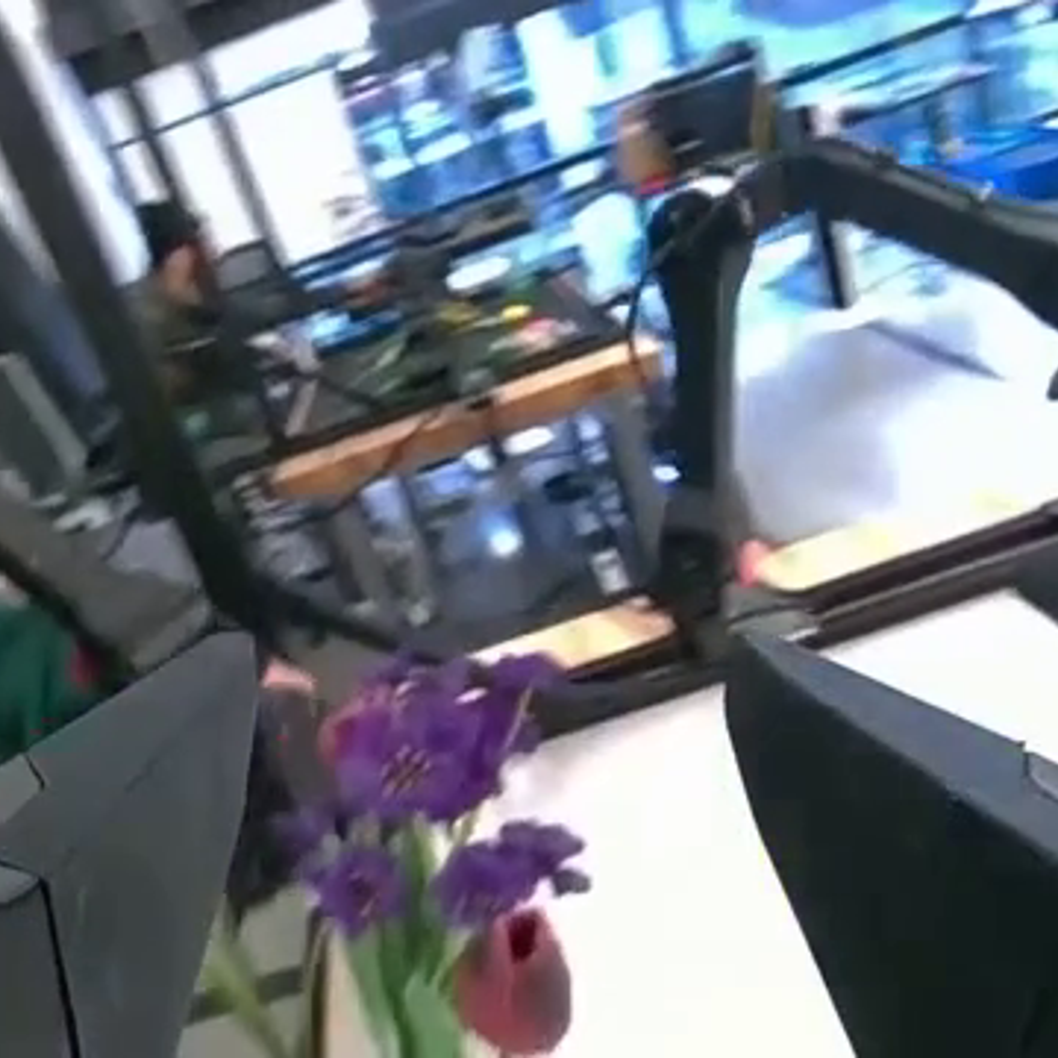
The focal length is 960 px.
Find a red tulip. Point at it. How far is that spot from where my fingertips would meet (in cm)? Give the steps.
Where the fingertips would meet: at (519, 688), depth ≈ 10.9 cm
Red tulip: at (509, 968), depth ≈ 26.5 cm
Forward = object depth − fingertip depth = 26.5 − 10.9 = 15.6 cm
Right of the fingertips ≈ 1.3 cm
Down from the fingertips ≈ 10.5 cm
Distance = √(forward² + right² + down²) = √(15.6² + 1.3² + 10.5²) = 18.8 cm
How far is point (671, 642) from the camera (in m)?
0.90
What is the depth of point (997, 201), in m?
0.56
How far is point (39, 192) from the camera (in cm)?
70.2
